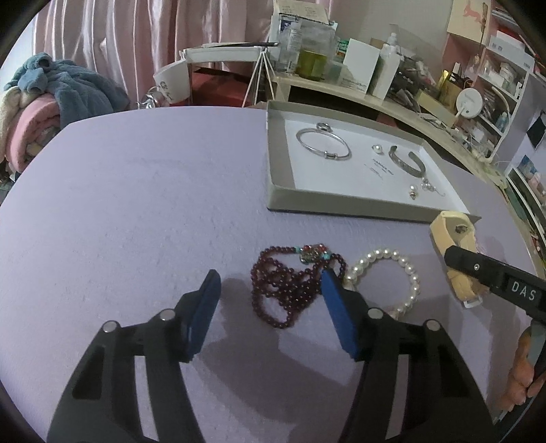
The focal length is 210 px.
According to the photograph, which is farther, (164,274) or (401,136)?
(401,136)

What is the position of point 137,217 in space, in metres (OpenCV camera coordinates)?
(-0.112, -0.005, 0.148)

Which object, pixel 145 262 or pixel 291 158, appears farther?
pixel 291 158

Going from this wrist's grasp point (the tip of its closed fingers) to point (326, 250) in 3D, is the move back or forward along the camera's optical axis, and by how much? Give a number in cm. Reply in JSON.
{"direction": "forward", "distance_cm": 1.9}

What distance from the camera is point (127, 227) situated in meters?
0.141

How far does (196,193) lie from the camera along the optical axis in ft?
0.563

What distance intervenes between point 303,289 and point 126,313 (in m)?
0.120

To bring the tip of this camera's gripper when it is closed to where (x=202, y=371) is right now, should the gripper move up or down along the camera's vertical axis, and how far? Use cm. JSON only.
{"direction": "down", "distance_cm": 5.0}

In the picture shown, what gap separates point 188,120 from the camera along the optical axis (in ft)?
0.837

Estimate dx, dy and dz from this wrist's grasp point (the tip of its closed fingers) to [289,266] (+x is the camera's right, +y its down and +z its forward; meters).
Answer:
(0.012, -0.005, 0.010)

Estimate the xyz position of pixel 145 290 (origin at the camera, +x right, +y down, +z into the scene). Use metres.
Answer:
(-0.083, 0.045, 0.115)

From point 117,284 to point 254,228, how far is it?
4.39 inches

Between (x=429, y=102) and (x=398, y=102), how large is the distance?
16.9cm

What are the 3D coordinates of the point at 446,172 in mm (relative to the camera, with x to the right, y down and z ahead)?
(290, -83, 251)

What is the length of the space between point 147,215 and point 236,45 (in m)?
0.580

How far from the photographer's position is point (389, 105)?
56.5cm

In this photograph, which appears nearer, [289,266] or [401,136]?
[289,266]

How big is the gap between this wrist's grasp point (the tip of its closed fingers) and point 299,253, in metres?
0.029

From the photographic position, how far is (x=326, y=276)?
0.372 feet

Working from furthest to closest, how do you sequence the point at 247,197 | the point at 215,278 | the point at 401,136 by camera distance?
1. the point at 401,136
2. the point at 247,197
3. the point at 215,278

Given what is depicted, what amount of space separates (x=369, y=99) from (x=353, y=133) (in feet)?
1.348

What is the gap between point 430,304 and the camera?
132mm

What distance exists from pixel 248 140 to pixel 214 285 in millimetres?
184

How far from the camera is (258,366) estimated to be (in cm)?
9.9

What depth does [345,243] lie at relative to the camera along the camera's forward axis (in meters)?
0.160

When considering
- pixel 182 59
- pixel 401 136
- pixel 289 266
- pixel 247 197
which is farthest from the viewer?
pixel 182 59

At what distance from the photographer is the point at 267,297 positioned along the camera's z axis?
0.122m
